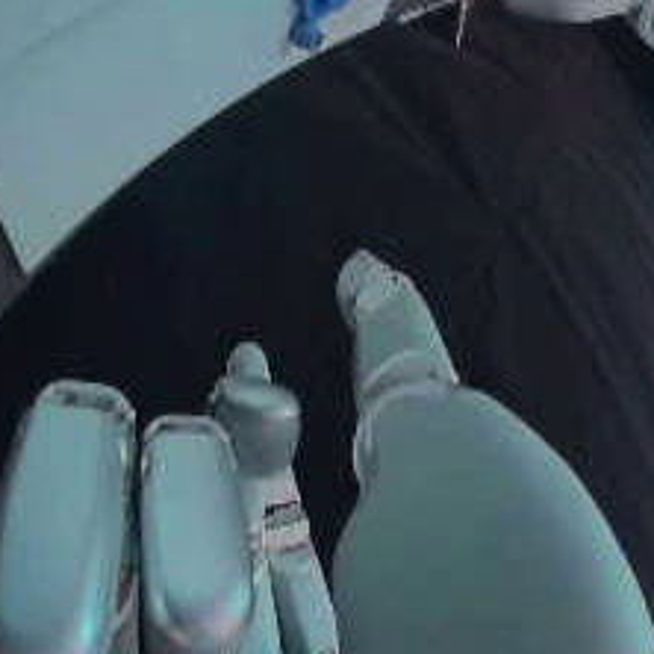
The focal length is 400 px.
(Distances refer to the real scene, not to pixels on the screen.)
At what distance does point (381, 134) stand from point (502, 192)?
14.89 inches

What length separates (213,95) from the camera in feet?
0.868

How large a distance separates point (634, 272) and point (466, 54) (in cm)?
90.1

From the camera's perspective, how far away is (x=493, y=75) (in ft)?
4.127

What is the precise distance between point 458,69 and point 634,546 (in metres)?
1.263

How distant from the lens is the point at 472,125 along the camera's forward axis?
1.064 m

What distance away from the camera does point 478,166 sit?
1.001 meters

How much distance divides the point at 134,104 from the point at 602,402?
46.12 inches

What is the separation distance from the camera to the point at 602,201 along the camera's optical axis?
132.6cm

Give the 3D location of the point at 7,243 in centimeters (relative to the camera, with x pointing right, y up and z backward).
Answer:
(-16.7, 4.5, -17.3)

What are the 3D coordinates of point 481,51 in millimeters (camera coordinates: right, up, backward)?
(537, 829, -1292)

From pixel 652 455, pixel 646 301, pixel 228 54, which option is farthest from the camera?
pixel 646 301

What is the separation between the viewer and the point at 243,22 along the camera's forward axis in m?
0.232

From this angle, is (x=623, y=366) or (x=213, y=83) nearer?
(x=213, y=83)

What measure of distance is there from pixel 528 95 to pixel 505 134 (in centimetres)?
36.9

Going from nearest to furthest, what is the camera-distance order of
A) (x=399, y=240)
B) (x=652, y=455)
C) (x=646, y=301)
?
(x=399, y=240) < (x=652, y=455) < (x=646, y=301)

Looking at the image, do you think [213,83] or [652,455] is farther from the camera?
[652,455]

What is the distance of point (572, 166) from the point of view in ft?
4.255

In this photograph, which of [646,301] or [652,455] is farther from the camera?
[646,301]

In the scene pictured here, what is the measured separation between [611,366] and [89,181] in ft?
4.197

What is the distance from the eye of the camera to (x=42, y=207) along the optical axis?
0.597 feet

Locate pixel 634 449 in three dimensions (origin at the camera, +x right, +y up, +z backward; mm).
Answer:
(931, -248, -947)

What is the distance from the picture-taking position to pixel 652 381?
1.099 metres
